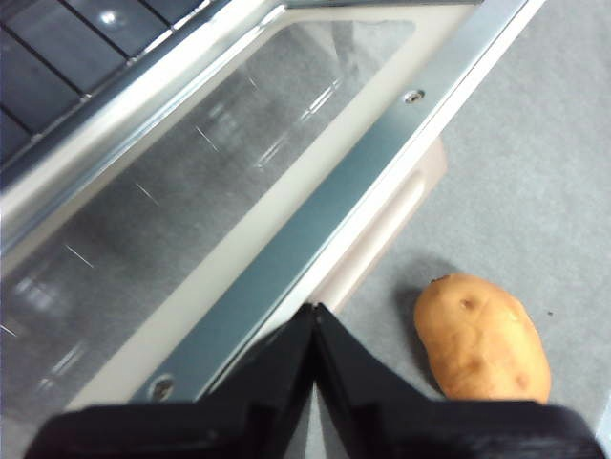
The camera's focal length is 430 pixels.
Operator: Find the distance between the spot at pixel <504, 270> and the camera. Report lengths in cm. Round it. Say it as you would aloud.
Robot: Thirty centimetres.
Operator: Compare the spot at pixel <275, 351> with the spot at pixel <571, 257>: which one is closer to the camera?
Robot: The spot at pixel <275, 351>.
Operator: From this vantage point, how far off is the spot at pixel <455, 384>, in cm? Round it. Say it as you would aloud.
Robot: Twenty-five centimetres.
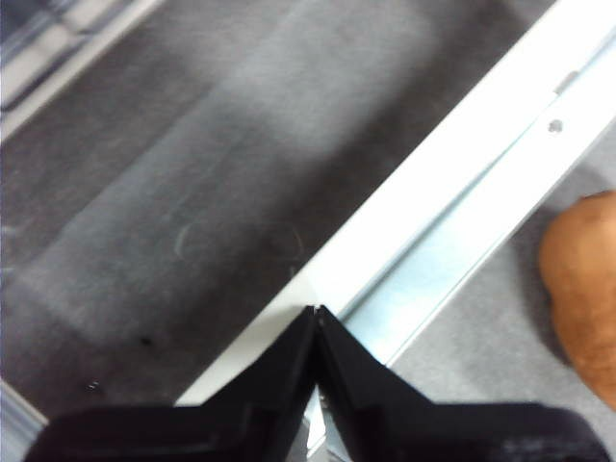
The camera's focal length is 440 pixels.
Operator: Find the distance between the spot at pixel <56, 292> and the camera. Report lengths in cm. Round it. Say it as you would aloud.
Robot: Sixteen centimetres.
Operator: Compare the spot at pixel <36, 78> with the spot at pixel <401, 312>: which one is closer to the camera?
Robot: The spot at pixel <401, 312>.
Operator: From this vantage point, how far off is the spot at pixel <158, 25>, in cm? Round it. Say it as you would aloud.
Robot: Seventeen centimetres.
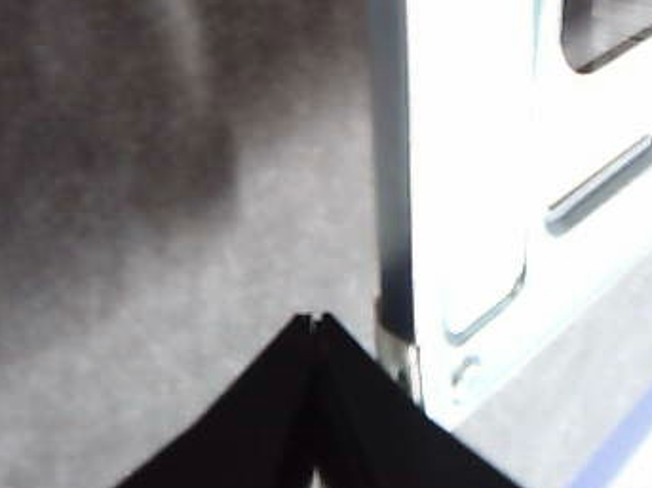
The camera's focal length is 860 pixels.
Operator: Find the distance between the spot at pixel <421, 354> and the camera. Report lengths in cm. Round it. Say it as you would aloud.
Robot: Ten centimetres.
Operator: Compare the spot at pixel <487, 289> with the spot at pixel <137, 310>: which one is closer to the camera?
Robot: The spot at pixel <487, 289>.
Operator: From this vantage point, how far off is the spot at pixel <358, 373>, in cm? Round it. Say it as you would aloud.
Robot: Eleven centimetres.
